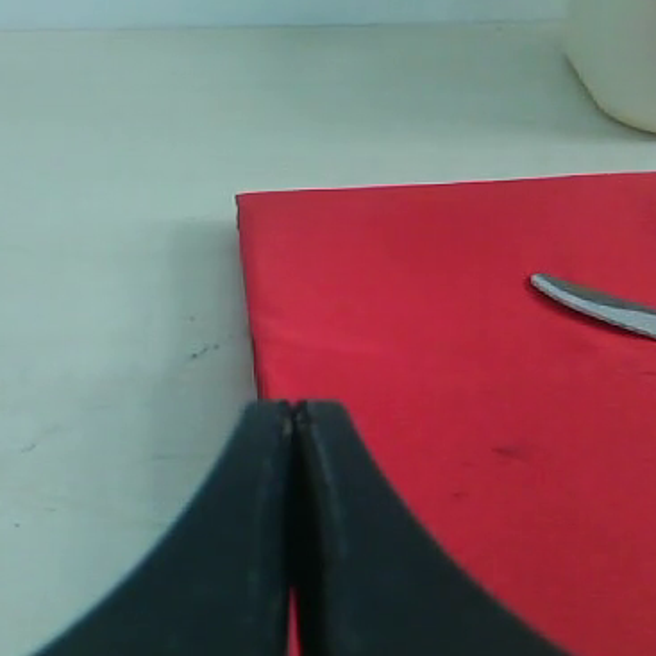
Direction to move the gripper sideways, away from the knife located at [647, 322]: left.
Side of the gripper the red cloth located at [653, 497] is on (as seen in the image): right
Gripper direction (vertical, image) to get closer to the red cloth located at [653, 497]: down.
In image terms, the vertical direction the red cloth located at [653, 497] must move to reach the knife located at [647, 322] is up.
